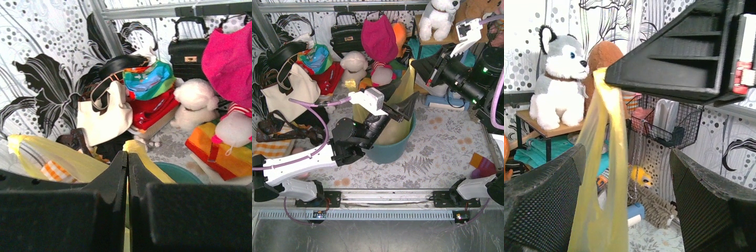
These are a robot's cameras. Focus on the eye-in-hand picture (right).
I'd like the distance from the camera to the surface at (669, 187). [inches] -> 34.5 in
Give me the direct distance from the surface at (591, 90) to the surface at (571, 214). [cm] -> 49.5 cm
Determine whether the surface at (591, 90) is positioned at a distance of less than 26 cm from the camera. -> no
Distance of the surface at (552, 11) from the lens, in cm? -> 61.7 cm
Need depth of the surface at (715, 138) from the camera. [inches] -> 27.1 in
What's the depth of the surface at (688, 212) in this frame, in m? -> 0.102 m
